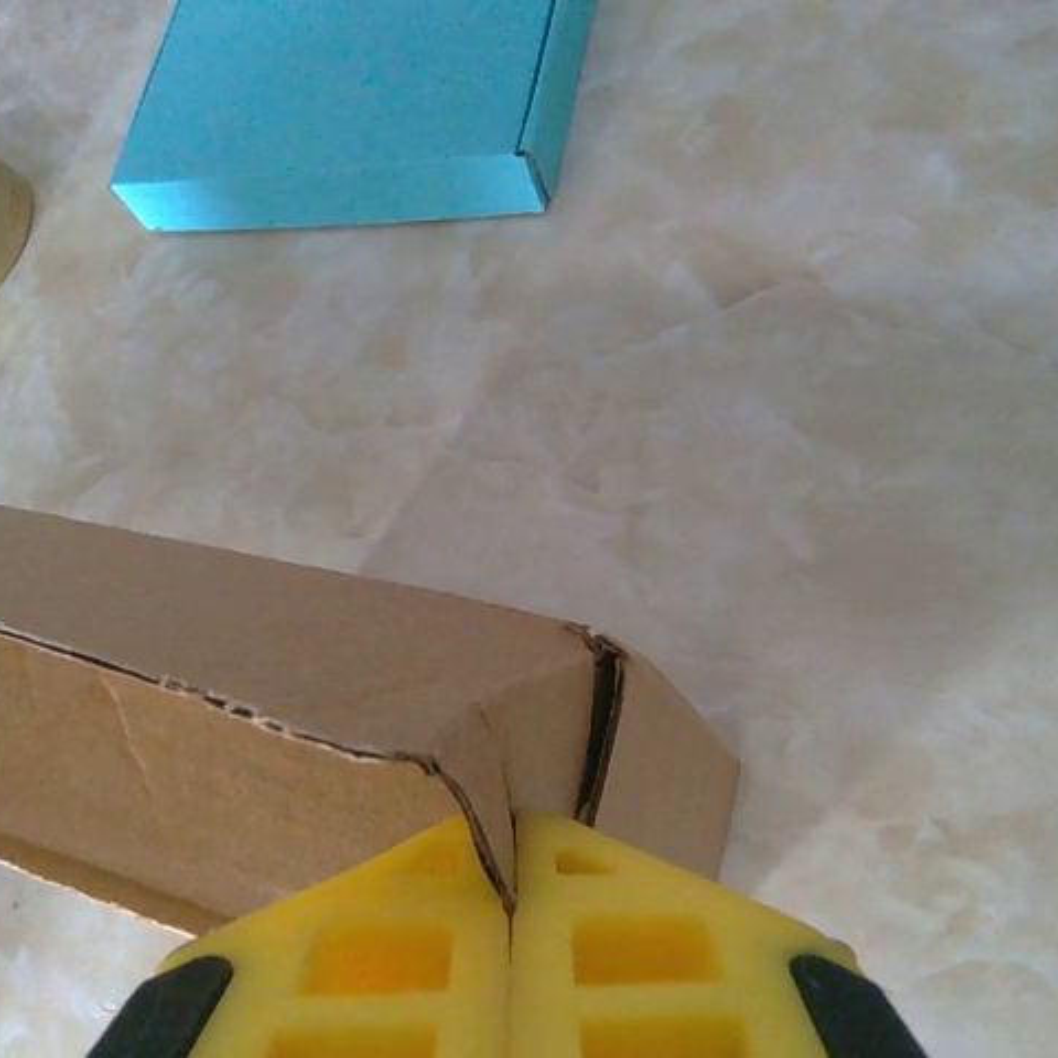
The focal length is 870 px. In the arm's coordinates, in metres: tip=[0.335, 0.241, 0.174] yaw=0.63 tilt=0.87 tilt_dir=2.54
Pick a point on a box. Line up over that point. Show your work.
Box: pixel (289, 111)
Where the gripper would land: (713, 857)
Error right in the picture ≈ -0.137 m
Error up in the picture ≈ 0.282 m
Picture right, in the arm's axes = (cos(yaw), sin(yaw)) = (cos(0.63), sin(0.63)) = (0.808, 0.589)
Picture up, in the arm's axes = (-sin(yaw), cos(yaw)) = (-0.589, 0.808)
Move = error right × picture right + error up × picture up = -0.137 × (0.808, 0.589) + 0.282 × (-0.589, 0.808) = (-0.277, 0.147) m
Goal = tip + move = (0.335, 0.241) + (-0.277, 0.147) = (0.058, 0.388) m
Distance to move = √((-0.277)² + 0.147²) = 0.314 m
Lined up before moving (within 0.02 m)? 0.314 ≥ 0.02, so no
